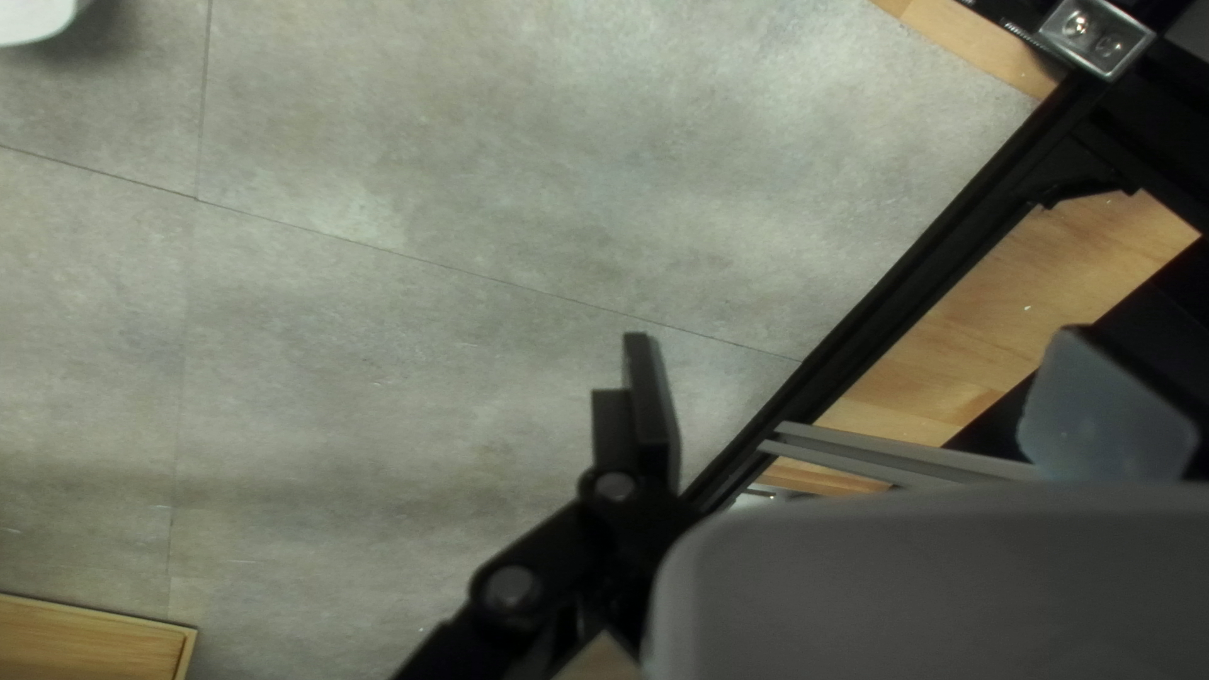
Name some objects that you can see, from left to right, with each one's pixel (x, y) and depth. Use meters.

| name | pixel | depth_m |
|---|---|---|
| metal bracket | [907, 464] | 0.310 |
| wooden board | [1041, 89] | 0.279 |
| metal bracket | [1070, 170] | 0.272 |
| wooden board | [1071, 262] | 0.355 |

